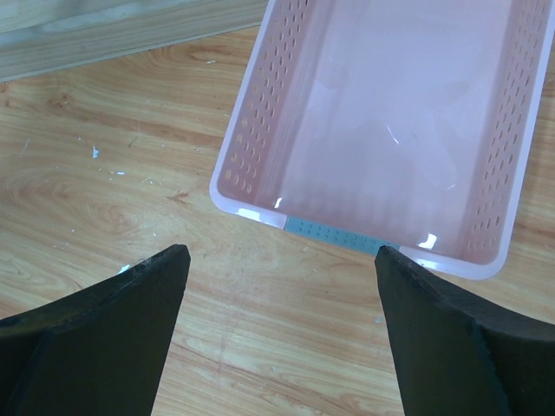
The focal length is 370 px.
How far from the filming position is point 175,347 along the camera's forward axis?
353 millimetres

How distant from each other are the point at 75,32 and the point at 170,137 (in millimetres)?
142

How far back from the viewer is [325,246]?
33.7cm

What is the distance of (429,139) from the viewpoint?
330 mm

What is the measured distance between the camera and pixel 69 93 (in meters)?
0.436

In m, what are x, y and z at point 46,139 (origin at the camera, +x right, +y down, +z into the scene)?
(-0.260, -0.077, 0.431)

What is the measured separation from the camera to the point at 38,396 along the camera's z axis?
0.067 metres

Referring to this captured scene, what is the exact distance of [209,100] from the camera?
1.285 ft

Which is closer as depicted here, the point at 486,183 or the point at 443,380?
the point at 443,380

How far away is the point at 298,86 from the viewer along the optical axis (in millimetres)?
367

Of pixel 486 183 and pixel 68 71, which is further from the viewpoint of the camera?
pixel 68 71

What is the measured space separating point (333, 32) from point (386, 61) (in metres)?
0.062

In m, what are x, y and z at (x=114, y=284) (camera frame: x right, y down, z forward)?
(-0.044, 0.021, 0.103)

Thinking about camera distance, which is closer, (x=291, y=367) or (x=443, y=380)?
(x=443, y=380)

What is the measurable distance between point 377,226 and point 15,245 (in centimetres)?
38.3

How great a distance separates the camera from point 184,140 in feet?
1.280

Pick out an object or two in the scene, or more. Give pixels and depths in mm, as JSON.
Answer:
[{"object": "pink perforated basket", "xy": [254, 139], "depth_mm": 322}]

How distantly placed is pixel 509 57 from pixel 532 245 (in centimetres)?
16.5
